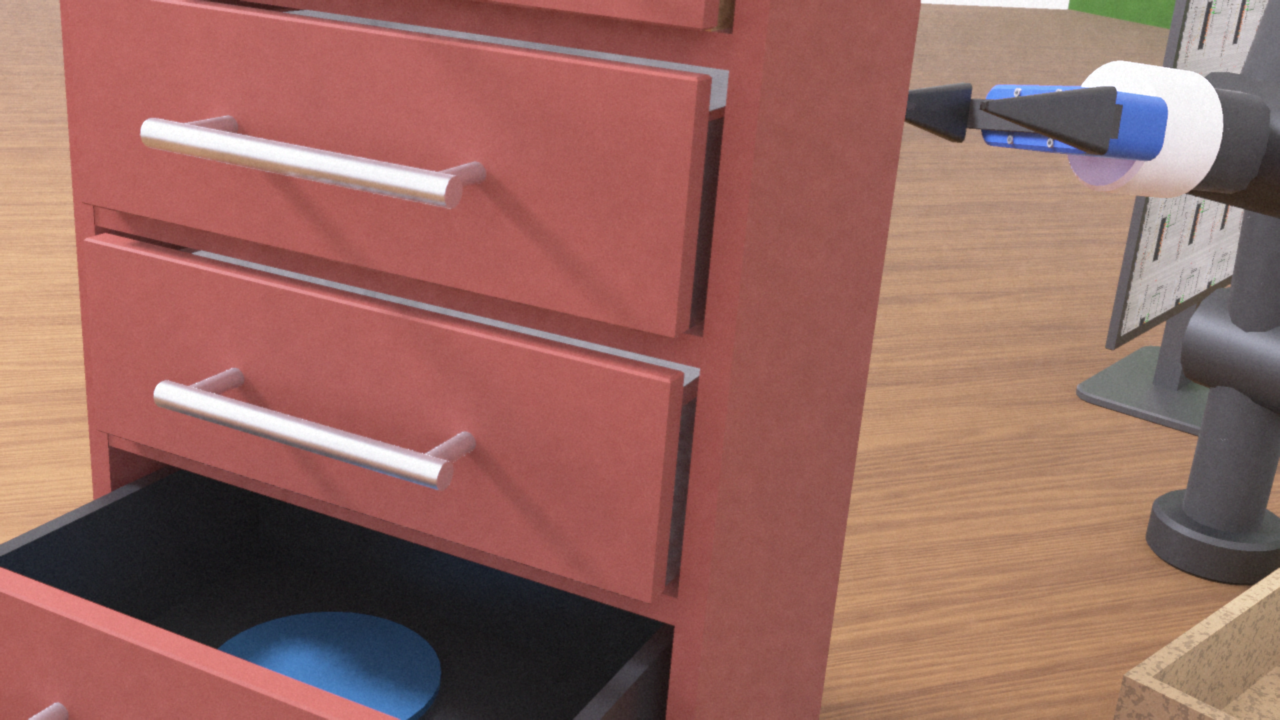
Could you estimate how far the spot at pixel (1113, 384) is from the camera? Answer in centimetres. 138.8
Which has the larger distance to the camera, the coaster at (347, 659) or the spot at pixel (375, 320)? coaster at (347, 659)
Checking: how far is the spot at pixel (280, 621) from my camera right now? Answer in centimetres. 64.9
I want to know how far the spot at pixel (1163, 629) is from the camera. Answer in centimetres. 94.9
